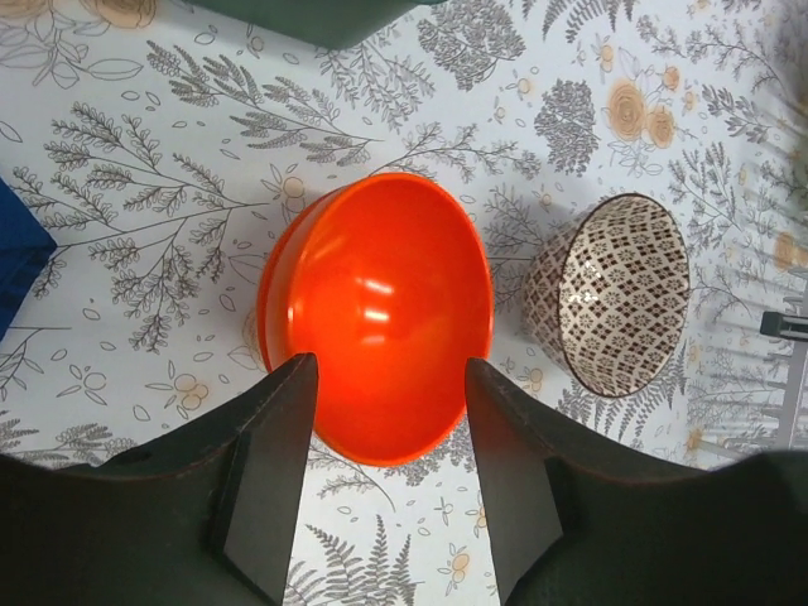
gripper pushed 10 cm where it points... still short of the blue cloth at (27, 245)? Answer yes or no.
No
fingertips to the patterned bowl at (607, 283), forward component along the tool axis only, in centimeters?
14.5 cm
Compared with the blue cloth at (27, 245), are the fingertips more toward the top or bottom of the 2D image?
Bottom
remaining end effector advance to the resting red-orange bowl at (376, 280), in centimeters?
7.0 cm
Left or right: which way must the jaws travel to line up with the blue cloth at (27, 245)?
Left
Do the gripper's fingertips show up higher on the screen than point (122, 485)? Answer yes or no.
Yes
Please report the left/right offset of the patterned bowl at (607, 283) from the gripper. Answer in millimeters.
145 mm to the right
